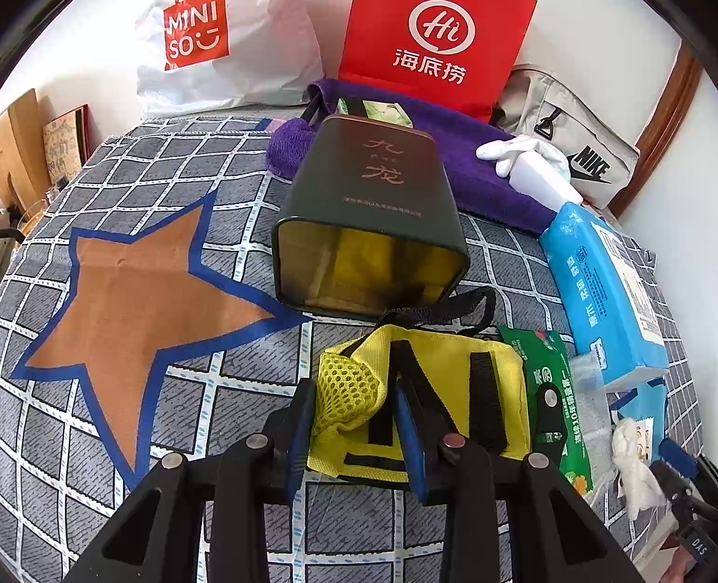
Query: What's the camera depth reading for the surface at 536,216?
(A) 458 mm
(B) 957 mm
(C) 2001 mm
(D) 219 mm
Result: (D)
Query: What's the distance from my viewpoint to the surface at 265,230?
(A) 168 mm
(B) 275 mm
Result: (A)
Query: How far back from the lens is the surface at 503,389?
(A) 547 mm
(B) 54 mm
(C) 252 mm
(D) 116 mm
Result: (D)
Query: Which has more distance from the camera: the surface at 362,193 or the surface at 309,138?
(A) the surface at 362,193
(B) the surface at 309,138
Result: (B)
